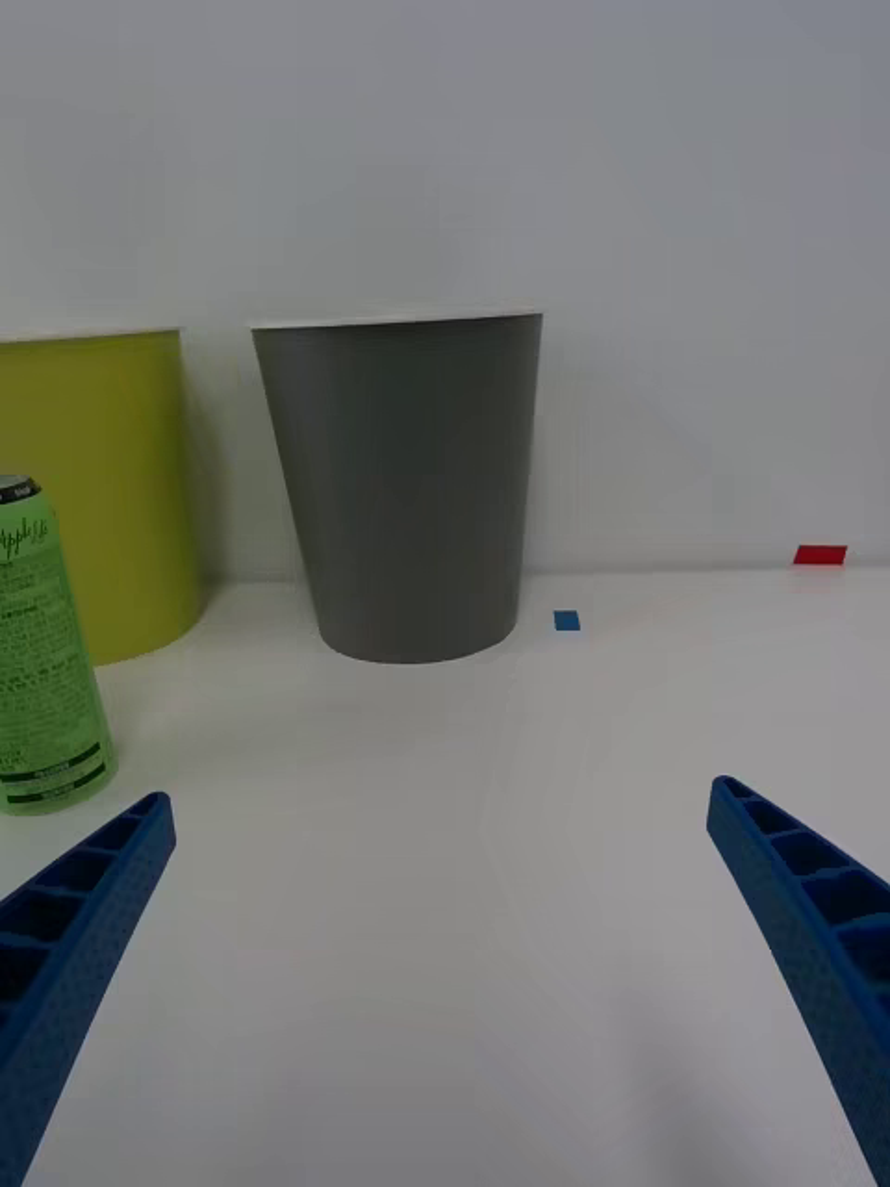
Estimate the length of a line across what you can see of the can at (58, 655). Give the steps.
Real size ≈ 14.6 cm
Opposite edges: (58, 527), (58, 809)
Apparent size = 809 - 527 = 282 px
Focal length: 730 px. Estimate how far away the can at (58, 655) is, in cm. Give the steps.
Depth = focal length * real size / apparent size = 730 * 14.6 / 282 = 37.8 cm
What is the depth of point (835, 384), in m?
0.608
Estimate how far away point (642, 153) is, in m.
0.545
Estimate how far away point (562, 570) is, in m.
0.683
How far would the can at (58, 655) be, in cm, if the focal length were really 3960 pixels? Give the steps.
Depth = focal length * real size / apparent size = 3960 * 14.6 / 282 = 205.0 cm
